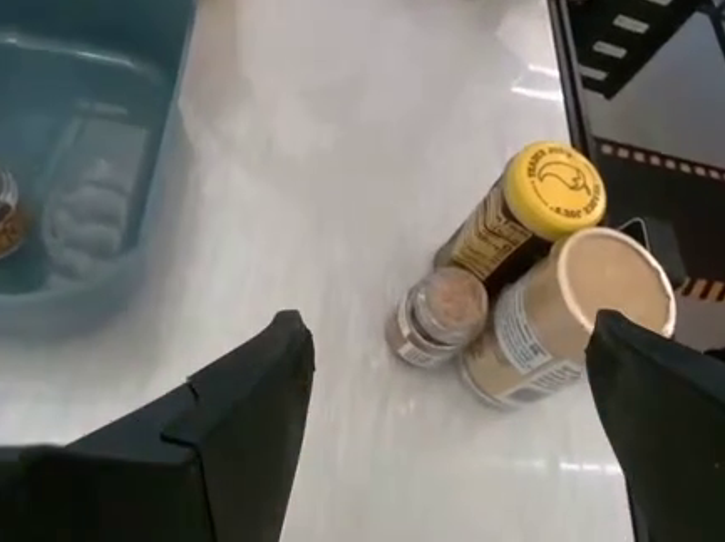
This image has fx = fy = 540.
Question: If objects were handed over in order from the top of the image to the bottom, which of the lid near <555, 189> or the tan-lidded jar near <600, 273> would be handed over first?
Answer: The lid

Question: If the camera pans left, does the blue bin near <22, 49> leave the frame later or earlier than whatever is at the centre right now?
Answer: Later

